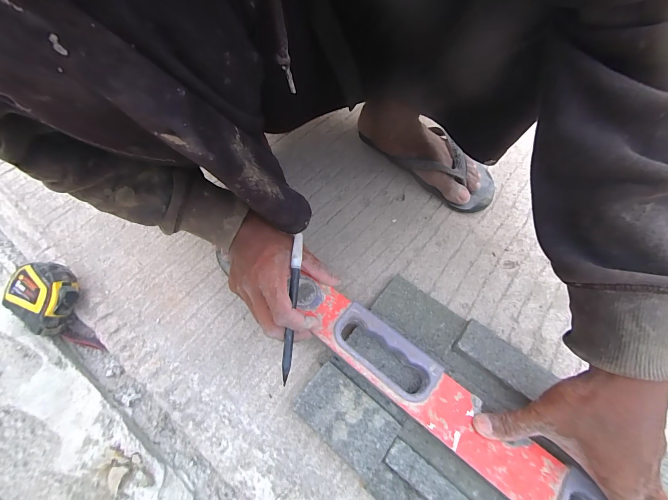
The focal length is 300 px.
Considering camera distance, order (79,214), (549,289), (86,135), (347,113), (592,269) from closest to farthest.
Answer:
(86,135) → (592,269) → (549,289) → (79,214) → (347,113)

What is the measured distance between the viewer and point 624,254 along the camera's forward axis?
0.197 m

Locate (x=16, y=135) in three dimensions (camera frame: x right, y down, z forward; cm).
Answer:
(-22.1, -8.0, 20.7)

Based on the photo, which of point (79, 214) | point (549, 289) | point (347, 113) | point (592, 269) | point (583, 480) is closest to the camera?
point (592, 269)

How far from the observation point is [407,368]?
31.6 centimetres

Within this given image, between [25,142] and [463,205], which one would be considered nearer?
[25,142]

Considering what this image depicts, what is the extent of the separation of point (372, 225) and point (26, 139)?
36.2 centimetres

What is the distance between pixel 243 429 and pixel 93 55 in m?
0.330

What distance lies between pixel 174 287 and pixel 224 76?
0.997 feet

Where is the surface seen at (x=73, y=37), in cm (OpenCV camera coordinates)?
(-9.0, -7.3, 10.2)

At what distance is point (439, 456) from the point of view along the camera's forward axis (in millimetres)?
291

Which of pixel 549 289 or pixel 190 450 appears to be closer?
pixel 190 450

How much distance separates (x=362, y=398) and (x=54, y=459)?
0.320 metres

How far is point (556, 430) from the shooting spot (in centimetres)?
23.5

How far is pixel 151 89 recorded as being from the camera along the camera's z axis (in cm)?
13.0

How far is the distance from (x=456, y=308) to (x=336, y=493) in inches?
9.52

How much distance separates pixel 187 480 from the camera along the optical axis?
309 mm

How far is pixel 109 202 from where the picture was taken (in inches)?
11.09

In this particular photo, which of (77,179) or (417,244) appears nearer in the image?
(77,179)

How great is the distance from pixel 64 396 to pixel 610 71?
0.561m

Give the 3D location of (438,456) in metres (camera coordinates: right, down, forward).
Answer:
(0.102, 0.202, 0.290)

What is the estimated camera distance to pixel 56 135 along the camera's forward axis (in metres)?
0.219

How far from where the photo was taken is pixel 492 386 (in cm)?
31.8
